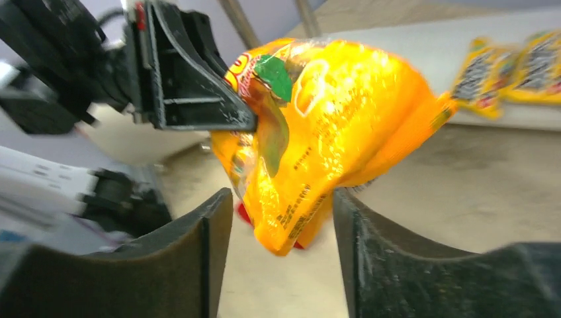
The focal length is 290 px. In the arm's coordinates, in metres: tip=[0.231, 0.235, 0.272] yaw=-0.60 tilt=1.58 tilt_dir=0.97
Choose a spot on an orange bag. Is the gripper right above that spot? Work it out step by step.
Orange bag: at (347, 108)
Where the gripper would land: (303, 217)
Offset right in the picture ≈ 0.042 m
Offset up in the picture ≈ 0.040 m
Picture right, in the arm's axes = (cos(yaw), sin(yaw)) = (cos(-0.60), sin(-0.60)) = (0.825, -0.565)
Picture up, in the arm's axes = (-sin(yaw), cos(yaw)) = (0.565, 0.825)
Move = offset right × picture right + offset up × picture up = 0.042 × (0.825, -0.565) + 0.040 × (0.565, 0.825) = (0.057, 0.009) m
Goal = tip + move = (0.231, 0.235) + (0.057, 0.009) = (0.288, 0.244) m
Length of the move = √(0.057² + 0.009²) = 0.058 m
Lined up (within 0.02 m)? 0.058 ≥ 0.02, so no
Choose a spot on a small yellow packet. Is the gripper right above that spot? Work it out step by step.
Small yellow packet: at (485, 73)
Where the gripper would land: (303, 217)
Offset right in the picture ≈ 0.192 m
Offset up in the picture ≈ 0.224 m
Picture right, in the arm's axes = (cos(yaw), sin(yaw)) = (cos(-0.60), sin(-0.60)) = (0.825, -0.565)
Picture up, in the arm's axes = (-sin(yaw), cos(yaw)) = (0.565, 0.825)
Move = offset right × picture right + offset up × picture up = 0.192 × (0.825, -0.565) + 0.224 × (0.565, 0.825) = (0.285, 0.076) m
Goal = tip + move = (0.231, 0.235) + (0.285, 0.076) = (0.516, 0.311) m
Length of the move = √(0.285² + 0.076²) = 0.295 m
Lined up (within 0.02 m)? 0.295 ≥ 0.02, so no
